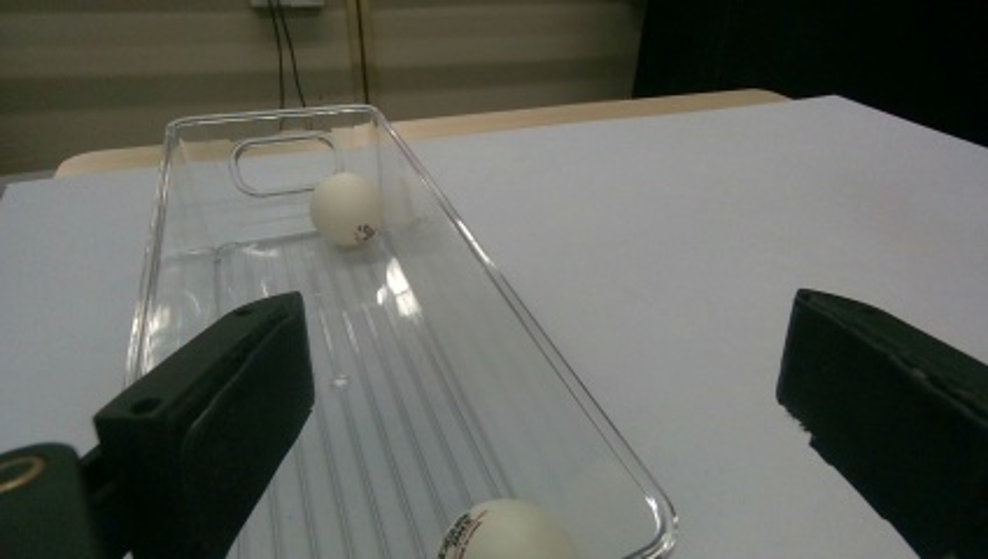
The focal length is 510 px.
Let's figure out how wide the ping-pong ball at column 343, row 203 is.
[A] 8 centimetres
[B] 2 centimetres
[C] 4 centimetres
[C]
